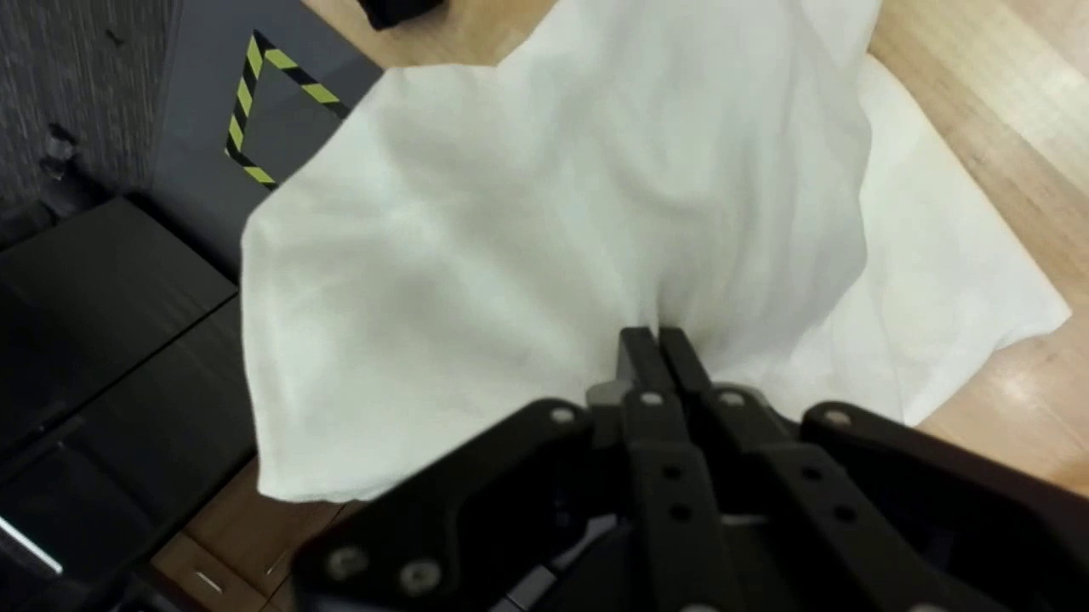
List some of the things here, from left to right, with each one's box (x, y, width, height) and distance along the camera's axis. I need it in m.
black cabinet: [0, 200, 254, 410], 1.785 m
black plastic object: [39, 124, 71, 99], 2.224 m
wooden drawer cabinet: [152, 533, 114, 79], 1.897 m
wooden drawer cabinet: [185, 460, 156, 139], 2.042 m

